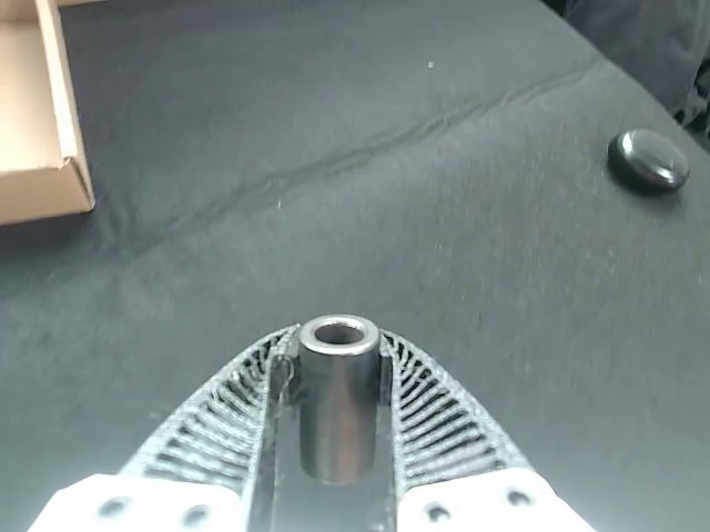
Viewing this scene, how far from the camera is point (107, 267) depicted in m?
0.255

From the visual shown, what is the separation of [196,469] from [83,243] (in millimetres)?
211

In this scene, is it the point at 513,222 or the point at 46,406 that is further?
the point at 513,222

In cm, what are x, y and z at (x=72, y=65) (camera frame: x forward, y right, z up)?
(32.0, -17.6, 12.3)

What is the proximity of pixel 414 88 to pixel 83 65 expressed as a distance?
22.2 cm

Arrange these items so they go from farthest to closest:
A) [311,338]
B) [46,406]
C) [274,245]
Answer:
[274,245], [46,406], [311,338]

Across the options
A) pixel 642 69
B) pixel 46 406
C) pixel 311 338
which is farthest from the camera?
pixel 642 69

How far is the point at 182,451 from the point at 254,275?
0.183 metres

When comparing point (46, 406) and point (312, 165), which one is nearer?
point (46, 406)

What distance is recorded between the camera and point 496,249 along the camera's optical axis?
30.7 cm

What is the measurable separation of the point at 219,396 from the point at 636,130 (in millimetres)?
388

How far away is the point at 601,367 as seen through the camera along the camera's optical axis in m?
0.279

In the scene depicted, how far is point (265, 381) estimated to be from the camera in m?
0.109

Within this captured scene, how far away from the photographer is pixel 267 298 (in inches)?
10.35

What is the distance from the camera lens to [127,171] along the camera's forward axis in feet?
0.941

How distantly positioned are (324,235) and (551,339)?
140 mm

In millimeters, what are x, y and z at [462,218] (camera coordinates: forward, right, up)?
(315, 70, 26)

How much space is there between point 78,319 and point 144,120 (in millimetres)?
133

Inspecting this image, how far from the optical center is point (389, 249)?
0.293m

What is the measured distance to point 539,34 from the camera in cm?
43.6

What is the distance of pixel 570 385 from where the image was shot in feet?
0.886

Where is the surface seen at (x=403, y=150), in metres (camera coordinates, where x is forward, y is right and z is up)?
(0.336, 0.035, 0.073)

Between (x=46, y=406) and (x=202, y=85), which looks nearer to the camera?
(x=46, y=406)
